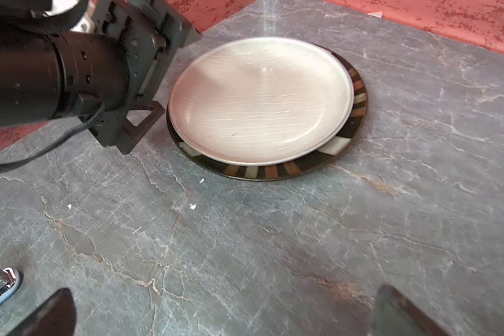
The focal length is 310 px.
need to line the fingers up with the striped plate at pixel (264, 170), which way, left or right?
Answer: right
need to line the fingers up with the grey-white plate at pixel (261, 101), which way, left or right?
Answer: right
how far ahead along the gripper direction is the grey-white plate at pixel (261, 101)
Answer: 27.3cm
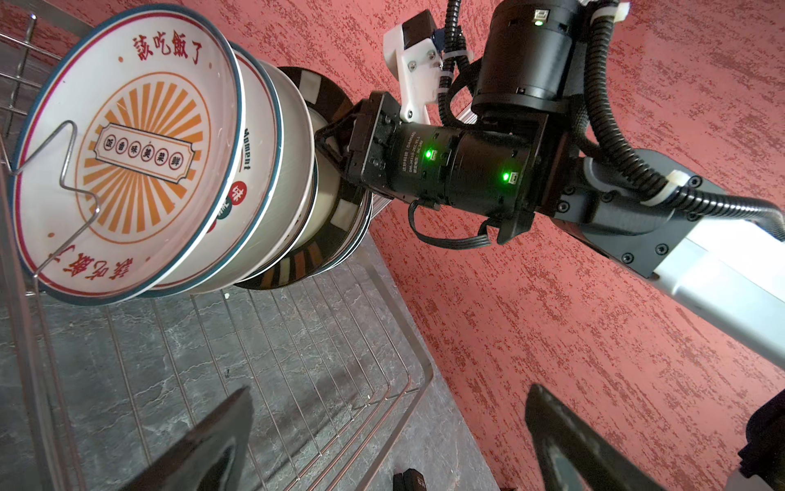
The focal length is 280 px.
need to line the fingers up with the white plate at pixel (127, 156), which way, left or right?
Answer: left
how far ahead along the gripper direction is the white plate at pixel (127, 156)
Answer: 15.2cm
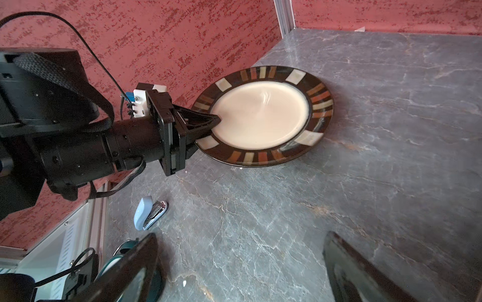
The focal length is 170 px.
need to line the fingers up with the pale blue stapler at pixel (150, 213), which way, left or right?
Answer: left
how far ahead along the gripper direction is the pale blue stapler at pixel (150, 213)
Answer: 17.3cm
